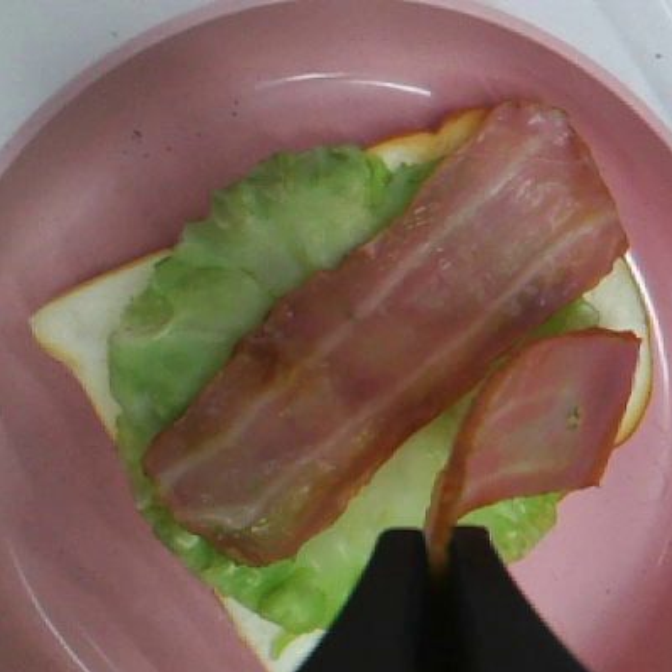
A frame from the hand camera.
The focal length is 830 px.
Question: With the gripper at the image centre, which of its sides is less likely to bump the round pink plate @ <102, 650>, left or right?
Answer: right

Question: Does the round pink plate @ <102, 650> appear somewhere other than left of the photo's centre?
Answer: no

